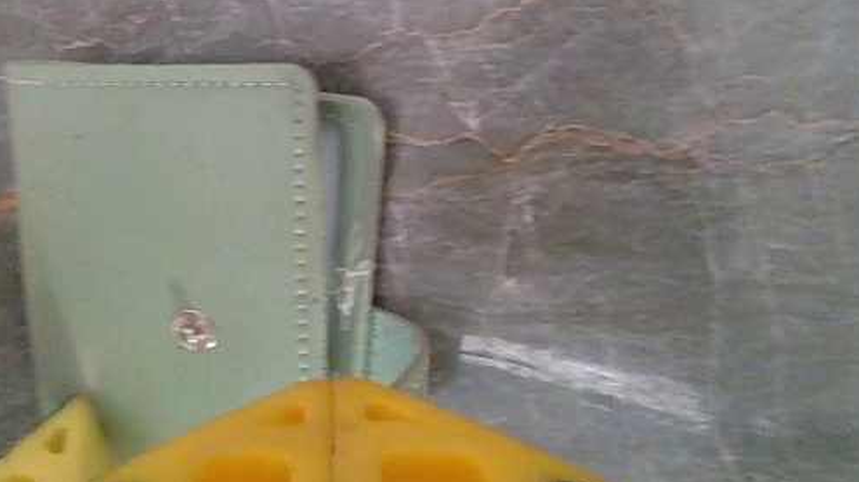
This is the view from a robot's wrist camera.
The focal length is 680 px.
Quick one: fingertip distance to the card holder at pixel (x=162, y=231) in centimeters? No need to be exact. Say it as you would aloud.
Five centimetres.
